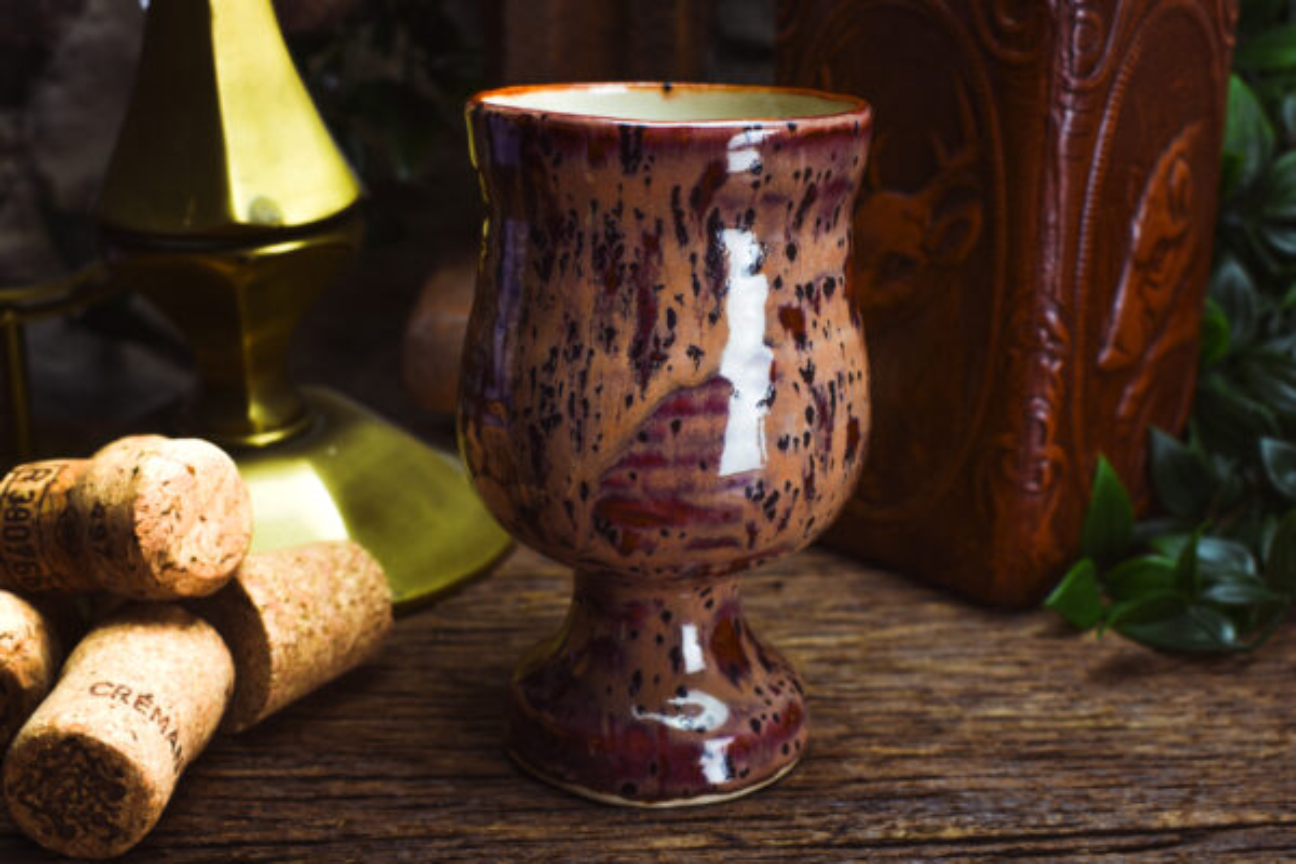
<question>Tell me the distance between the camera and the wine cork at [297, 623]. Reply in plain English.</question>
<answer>That's 17.0 inches.</answer>
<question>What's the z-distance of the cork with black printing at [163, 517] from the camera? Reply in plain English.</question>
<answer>The camera is 16.0 inches from the cork with black printing at [163, 517].</answer>
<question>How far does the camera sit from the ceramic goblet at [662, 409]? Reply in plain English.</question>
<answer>I'd estimate 15.3 inches.</answer>
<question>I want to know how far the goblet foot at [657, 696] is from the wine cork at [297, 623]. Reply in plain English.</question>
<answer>The distance is about 3.0 inches.</answer>
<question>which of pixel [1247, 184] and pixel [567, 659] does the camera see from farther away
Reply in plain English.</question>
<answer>Pixel [1247, 184] is the farther one.</answer>
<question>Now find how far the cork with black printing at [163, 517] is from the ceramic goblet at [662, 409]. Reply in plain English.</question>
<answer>They're about 4.0 inches apart.</answer>
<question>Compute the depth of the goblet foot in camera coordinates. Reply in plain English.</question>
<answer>The depth is 16.6 inches.</answer>
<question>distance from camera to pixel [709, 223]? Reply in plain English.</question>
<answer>It's about 15.2 inches away.</answer>
